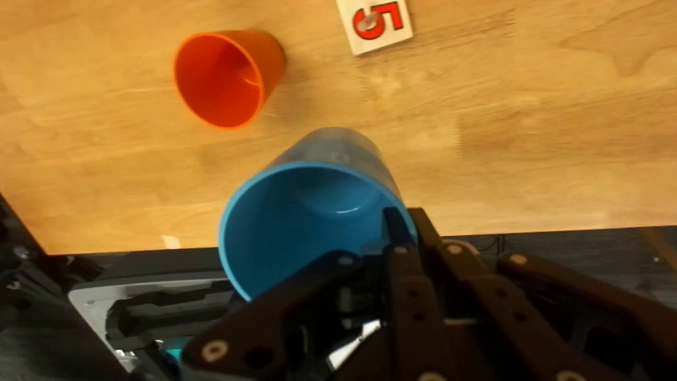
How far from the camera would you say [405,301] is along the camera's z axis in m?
0.093

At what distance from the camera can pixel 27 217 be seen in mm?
600

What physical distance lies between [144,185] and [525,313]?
509mm

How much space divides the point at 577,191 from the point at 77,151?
1.906ft

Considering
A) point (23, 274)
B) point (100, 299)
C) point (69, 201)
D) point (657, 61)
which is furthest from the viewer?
point (23, 274)

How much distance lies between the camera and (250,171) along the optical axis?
0.450 metres

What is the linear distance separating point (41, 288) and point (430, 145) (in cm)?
201.1

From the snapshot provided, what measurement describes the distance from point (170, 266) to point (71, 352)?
5.787 feet

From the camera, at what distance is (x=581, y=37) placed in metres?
0.304

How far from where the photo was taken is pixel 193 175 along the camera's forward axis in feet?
1.556

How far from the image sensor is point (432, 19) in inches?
12.69

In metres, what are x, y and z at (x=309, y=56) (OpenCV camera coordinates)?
(-0.028, -0.127, 0.363)

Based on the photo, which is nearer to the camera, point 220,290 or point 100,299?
point 220,290

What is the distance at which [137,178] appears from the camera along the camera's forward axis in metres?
0.500

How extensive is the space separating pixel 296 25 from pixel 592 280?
0.317 metres

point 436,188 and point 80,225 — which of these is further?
point 80,225

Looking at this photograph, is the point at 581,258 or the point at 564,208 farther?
the point at 581,258

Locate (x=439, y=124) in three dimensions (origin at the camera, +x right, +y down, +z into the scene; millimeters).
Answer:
(95, -64, 368)

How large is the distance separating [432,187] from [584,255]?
1123mm

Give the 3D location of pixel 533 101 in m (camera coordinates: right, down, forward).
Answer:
(0.168, -0.079, 0.338)

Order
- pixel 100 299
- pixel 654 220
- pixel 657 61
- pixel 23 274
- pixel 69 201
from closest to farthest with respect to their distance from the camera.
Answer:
pixel 657 61 < pixel 654 220 < pixel 69 201 < pixel 100 299 < pixel 23 274

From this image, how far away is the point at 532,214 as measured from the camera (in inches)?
15.51

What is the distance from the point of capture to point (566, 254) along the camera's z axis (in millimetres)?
1269
